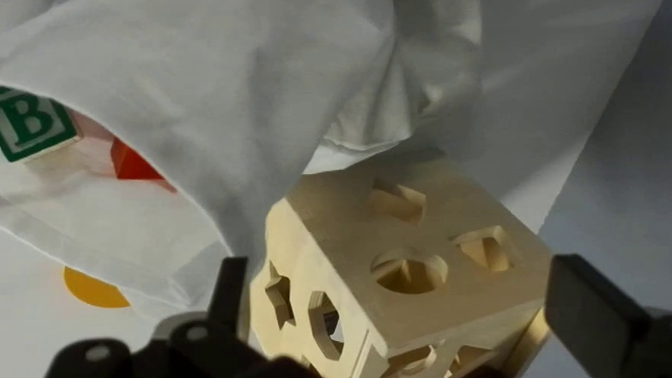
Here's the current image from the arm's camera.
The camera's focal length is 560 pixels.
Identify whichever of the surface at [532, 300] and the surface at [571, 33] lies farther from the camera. the surface at [571, 33]
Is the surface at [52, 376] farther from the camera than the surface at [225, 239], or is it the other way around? the surface at [225, 239]
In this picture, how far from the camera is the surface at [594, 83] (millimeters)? 499 mm
